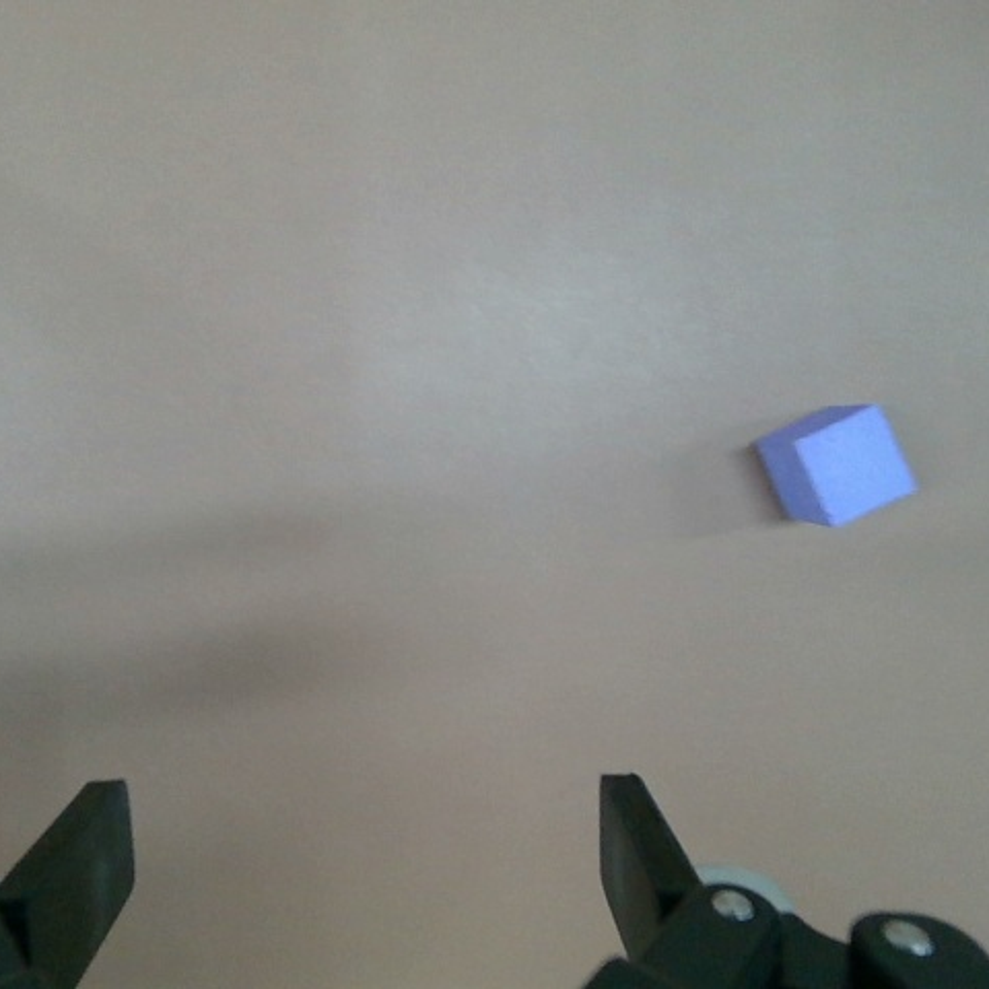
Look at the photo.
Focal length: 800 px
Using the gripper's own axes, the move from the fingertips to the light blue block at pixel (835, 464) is 0.278m right, 0.041m up and 0.347m forward.
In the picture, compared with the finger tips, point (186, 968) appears lower.
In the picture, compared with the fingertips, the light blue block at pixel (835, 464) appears higher.
